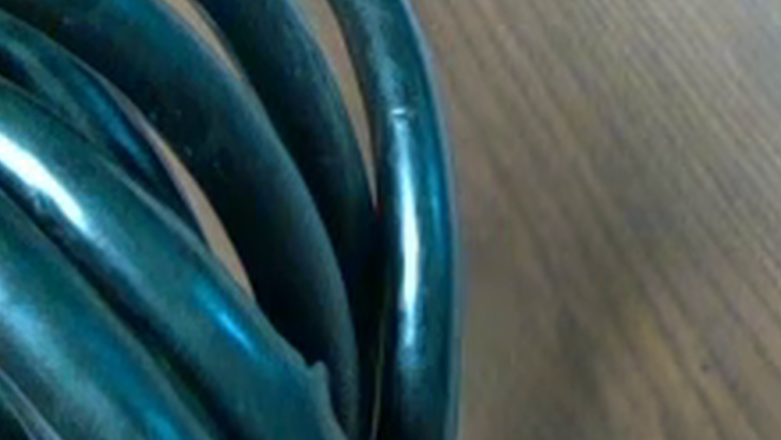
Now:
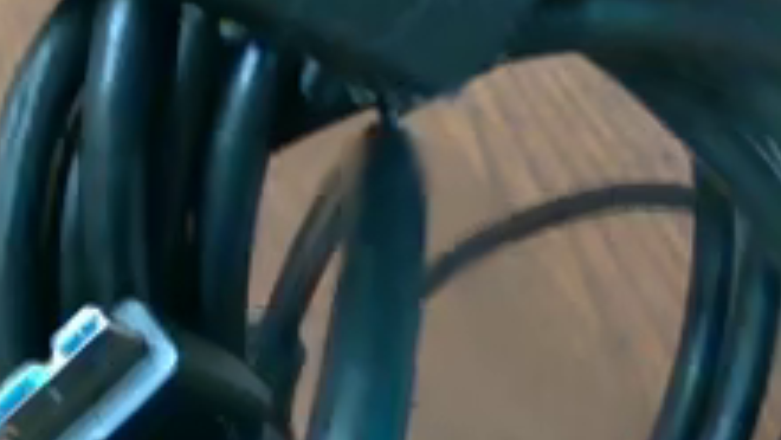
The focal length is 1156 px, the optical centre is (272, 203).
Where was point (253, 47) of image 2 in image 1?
moved
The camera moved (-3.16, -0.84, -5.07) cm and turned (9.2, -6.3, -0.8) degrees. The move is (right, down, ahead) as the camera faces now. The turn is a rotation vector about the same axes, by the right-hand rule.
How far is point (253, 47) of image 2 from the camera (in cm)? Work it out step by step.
Same point in image 1: it moved, so can't triangulate
Estimated depth ≈ 9.2 cm
